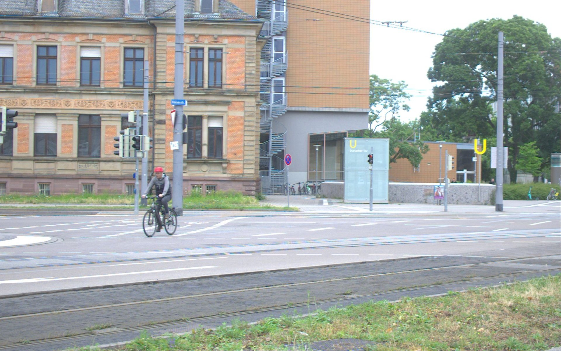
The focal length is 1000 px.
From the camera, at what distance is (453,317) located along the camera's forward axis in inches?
389

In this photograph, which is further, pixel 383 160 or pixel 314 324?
pixel 383 160

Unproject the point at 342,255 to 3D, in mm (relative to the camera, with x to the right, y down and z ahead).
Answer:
(1254, 1621, 19595)

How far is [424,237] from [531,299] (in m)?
15.6

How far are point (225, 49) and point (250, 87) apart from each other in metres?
2.78

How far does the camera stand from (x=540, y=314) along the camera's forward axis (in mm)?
10164

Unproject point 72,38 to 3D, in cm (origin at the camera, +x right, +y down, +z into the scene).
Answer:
(-1247, -800, 6053)

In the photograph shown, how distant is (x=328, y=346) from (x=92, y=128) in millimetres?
60456

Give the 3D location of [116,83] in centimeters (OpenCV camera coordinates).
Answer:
(-985, -532, 6068)

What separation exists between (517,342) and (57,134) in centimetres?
5472

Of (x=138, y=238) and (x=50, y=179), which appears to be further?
(x=50, y=179)

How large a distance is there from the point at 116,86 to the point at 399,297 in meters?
50.0

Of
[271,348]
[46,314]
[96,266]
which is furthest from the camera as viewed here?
[96,266]

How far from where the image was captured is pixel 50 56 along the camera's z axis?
2387 inches

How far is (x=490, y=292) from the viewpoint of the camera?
12.2 m

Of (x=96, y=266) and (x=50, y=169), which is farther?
(x=50, y=169)

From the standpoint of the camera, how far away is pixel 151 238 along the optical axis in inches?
1014

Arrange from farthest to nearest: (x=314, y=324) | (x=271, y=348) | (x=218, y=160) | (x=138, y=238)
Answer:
1. (x=218, y=160)
2. (x=138, y=238)
3. (x=314, y=324)
4. (x=271, y=348)

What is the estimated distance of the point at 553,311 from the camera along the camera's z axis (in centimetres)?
1035

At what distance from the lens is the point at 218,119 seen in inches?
2387

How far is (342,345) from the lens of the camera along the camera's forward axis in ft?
26.4

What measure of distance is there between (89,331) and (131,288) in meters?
3.46

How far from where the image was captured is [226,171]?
60409 millimetres
